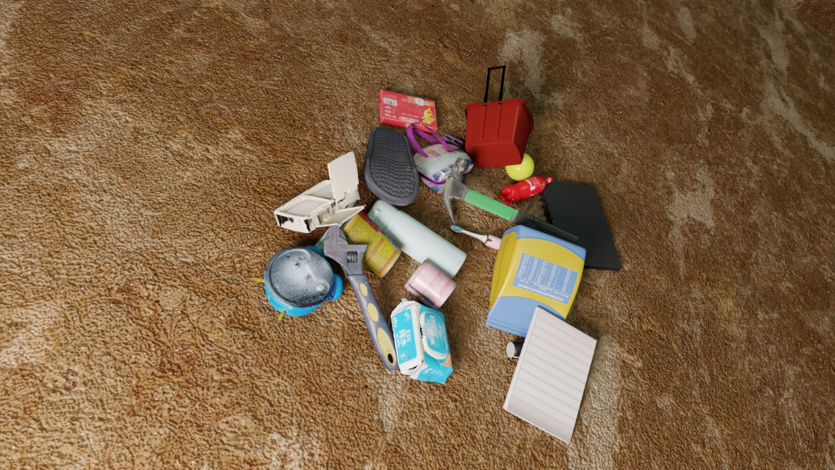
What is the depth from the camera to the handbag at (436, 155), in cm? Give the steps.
Opposite edges: (409, 125), (442, 192)
Actual span across the view ≈ 16.3 cm
Span in the image = √((442 − 409)² + (192 − 125)²) = 75 px
Focal length ≈ 600 px
Distance from the camera = focal length × actual span / span in the image = 600 × 16.3 / 75 = 130.4 cm
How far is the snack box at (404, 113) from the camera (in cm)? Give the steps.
Opposite edges: (379, 105), (436, 117)
Actual span across the view ≈ 13.5 cm
Span in the image = √((436 − 379)² + (117 − 105)²) = 58 px
Distance from the camera = focal length × actual span / span in the image = 600 × 13.5 / 58 = 139.7 cm
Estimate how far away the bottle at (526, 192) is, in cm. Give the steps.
Opposite edges: (499, 199), (552, 178)
Actual span across the view ≈ 13.0 cm
Span in the image = √((552 − 499)² + (199 − 178)²) = 57 px
Distance from the camera = focal length × actual span / span in the image = 600 × 13.0 / 57 = 136.8 cm
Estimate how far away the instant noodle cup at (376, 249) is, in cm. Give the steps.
Opposite edges: (347, 221), (391, 268)
Actual span across the view ≈ 11.8 cm
Span in the image = √((391 − 347)² + (268 − 221)²) = 64 px
Distance from the camera = focal length × actual span / span in the image = 600 × 11.8 / 64 = 110.6 cm
